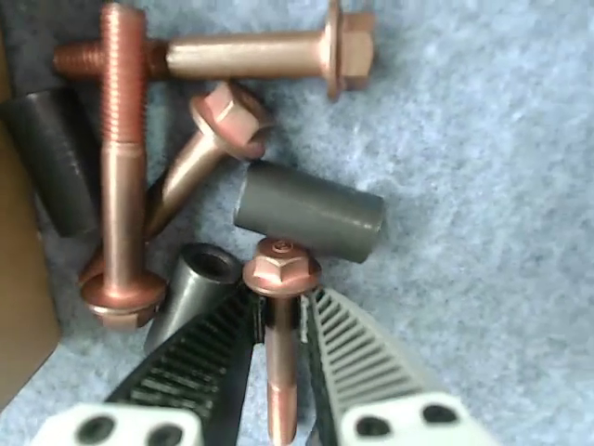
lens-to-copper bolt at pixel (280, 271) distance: 10.4 cm
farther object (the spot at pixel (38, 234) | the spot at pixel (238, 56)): the spot at pixel (38, 234)
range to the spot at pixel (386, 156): 10.8 cm
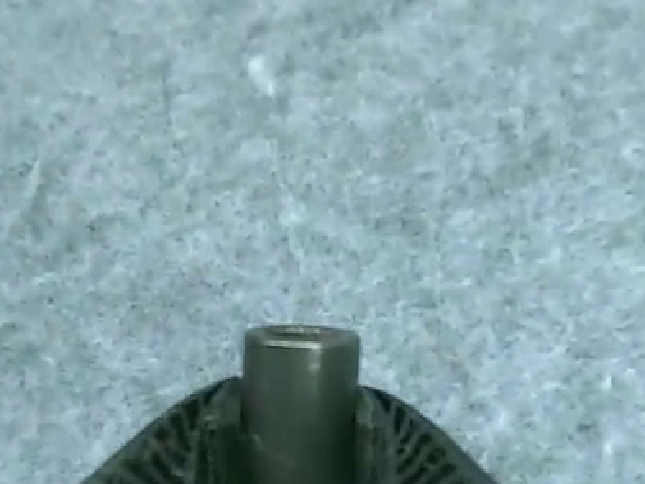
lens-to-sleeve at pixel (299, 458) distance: 11.2 cm
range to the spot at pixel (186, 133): 16.3 cm
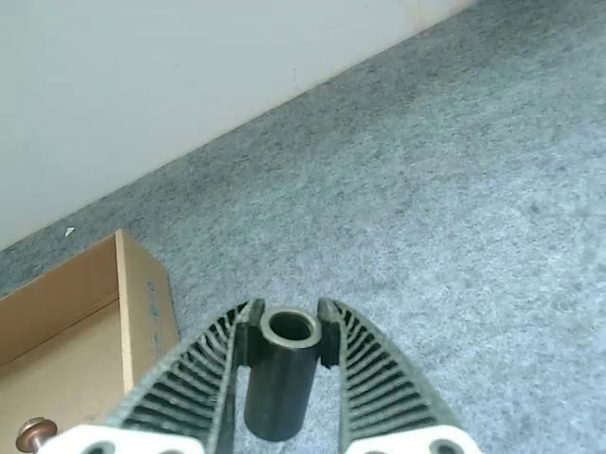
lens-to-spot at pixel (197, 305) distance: 29.0 cm
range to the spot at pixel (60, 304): 29.9 cm
